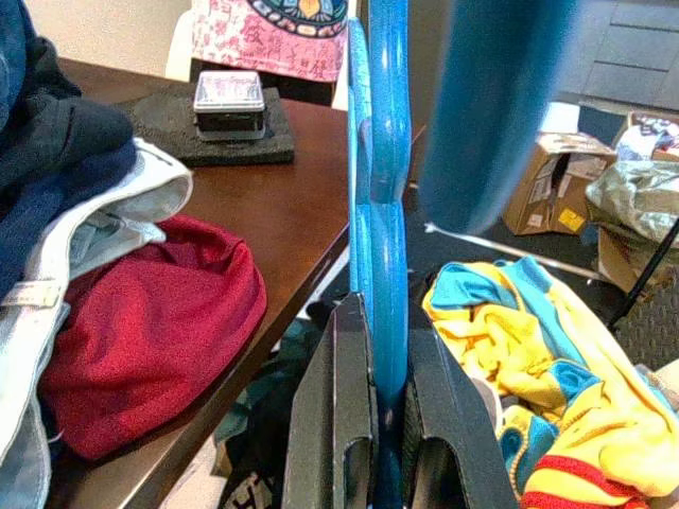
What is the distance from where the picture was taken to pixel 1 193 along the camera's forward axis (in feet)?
0.748

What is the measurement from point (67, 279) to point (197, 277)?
89 mm

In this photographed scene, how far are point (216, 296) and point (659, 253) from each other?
3.320ft

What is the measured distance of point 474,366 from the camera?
0.357 metres

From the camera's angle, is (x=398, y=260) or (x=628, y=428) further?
(x=628, y=428)

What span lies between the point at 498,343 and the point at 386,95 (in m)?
0.344

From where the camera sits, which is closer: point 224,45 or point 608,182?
point 224,45

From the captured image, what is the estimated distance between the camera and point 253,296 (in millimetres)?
326

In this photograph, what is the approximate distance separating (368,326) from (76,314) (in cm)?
21.4

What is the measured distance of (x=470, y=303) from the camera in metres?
0.425

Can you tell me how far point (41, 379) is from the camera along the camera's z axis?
0.720 ft

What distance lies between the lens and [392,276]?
0.253ft

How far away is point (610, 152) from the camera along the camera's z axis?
148.9cm

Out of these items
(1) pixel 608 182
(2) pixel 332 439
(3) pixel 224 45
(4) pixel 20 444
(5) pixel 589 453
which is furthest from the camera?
(1) pixel 608 182

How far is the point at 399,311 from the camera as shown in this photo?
0.077 meters

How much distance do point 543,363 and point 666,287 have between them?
822 mm

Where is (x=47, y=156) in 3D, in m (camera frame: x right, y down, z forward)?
(-0.165, -0.053, 0.242)

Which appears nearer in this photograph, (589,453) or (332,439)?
(332,439)

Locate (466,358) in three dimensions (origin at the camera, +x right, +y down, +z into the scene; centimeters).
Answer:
(10.8, 9.3, 36.6)

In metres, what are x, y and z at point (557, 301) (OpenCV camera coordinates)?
(0.229, 0.054, 0.450)

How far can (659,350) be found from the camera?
95.1 cm

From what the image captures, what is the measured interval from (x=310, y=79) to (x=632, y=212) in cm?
101.4

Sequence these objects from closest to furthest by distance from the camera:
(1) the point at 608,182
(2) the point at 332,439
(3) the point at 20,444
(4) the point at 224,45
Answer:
(2) the point at 332,439 → (3) the point at 20,444 → (4) the point at 224,45 → (1) the point at 608,182
